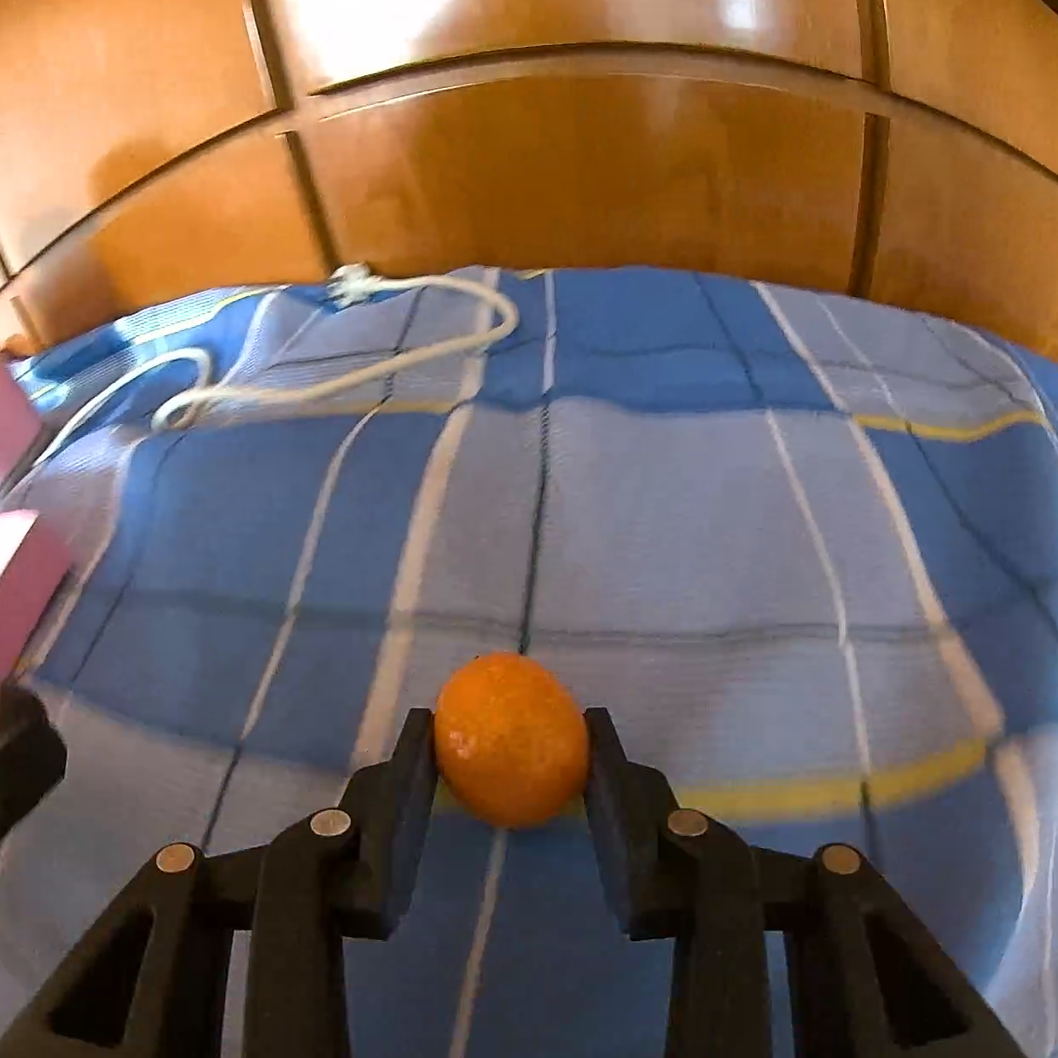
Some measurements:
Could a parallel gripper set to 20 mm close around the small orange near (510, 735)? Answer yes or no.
no

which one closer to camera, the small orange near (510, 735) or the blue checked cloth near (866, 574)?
the small orange

